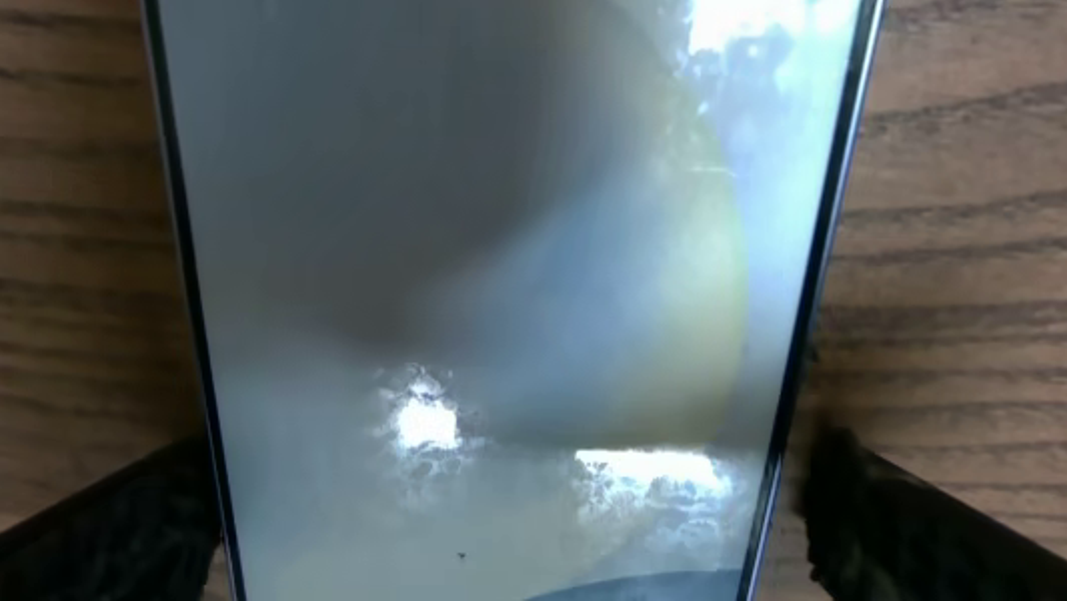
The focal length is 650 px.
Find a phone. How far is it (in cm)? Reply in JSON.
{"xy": [483, 181], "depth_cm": 7.1}
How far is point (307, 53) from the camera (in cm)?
6.7
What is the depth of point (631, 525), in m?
0.087
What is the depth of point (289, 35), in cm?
6.6
